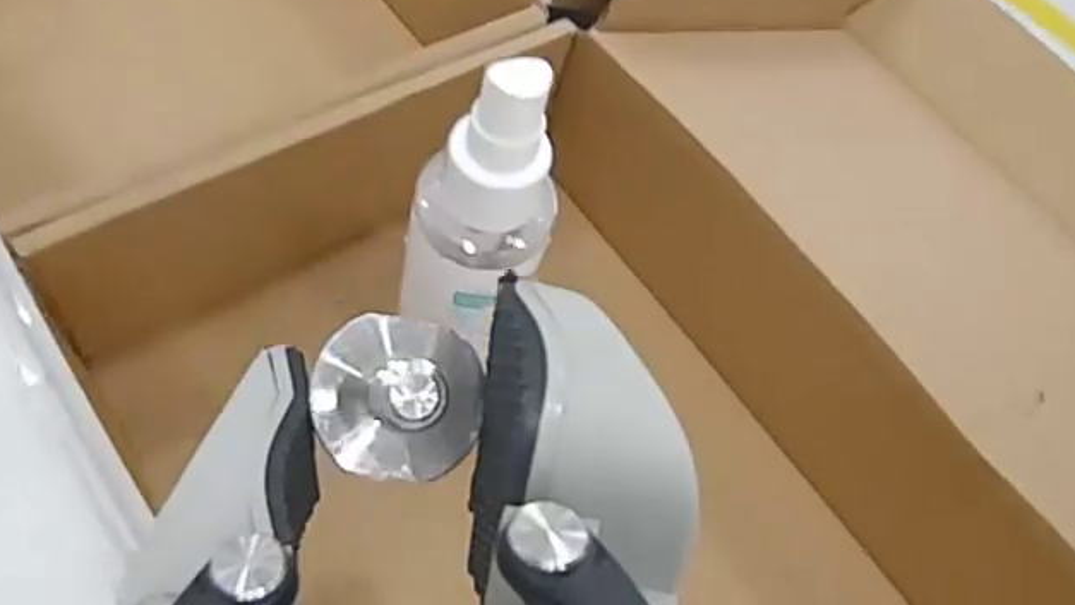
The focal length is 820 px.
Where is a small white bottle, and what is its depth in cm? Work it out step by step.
Location: (482, 213)
Opposite edges: (427, 164), (553, 227)
Size in the image = √((553 - 427)² + (227 - 164)²) = 141 px
Real size ≈ 3.7 cm
Depth = focal length · real size / size in the image = 820 · 3.7 / 141 = 21.5 cm
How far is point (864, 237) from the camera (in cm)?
28.0
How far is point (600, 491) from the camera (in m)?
0.100
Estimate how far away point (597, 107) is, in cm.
31.0
